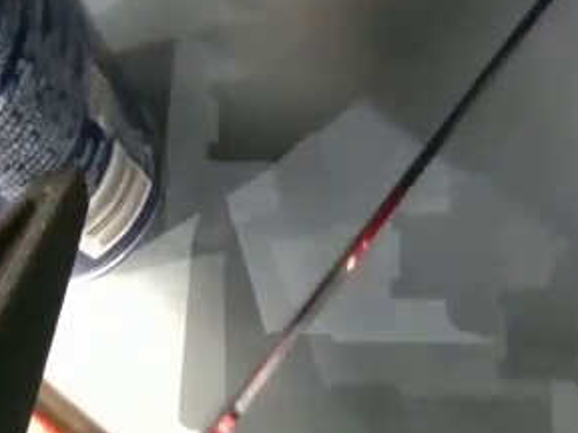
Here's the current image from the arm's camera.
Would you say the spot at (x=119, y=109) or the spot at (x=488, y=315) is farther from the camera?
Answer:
the spot at (x=488, y=315)
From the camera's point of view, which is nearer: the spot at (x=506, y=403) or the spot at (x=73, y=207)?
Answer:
the spot at (x=73, y=207)
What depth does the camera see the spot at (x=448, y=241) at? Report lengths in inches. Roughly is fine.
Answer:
8 inches
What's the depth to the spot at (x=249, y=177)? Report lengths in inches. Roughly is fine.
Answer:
8 inches
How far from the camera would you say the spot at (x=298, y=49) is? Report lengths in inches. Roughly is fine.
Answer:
9 inches
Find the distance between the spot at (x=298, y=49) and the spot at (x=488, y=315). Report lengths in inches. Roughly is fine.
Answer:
4 inches
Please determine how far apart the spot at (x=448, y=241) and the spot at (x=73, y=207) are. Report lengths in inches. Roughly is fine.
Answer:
5 inches
